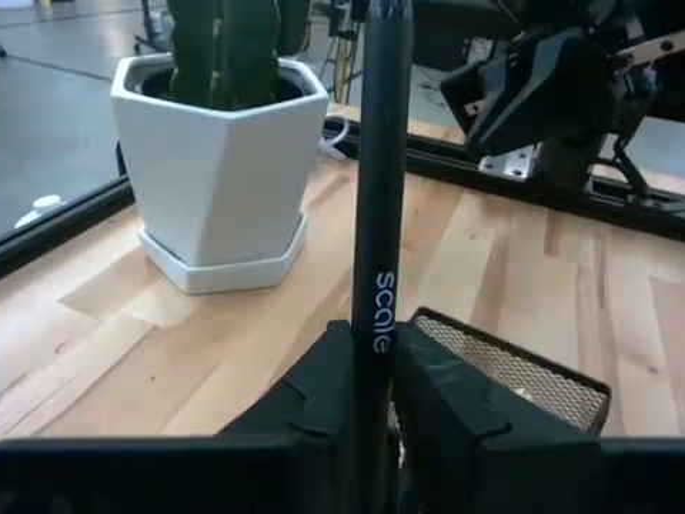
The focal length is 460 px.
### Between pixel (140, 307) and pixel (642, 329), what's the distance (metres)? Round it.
0.36 m

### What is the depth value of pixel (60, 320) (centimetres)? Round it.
30 cm

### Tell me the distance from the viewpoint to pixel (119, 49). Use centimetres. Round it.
391 cm

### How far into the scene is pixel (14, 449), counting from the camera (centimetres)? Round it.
3 cm

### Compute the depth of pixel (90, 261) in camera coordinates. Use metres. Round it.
0.35 m

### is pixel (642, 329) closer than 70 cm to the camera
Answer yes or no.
yes

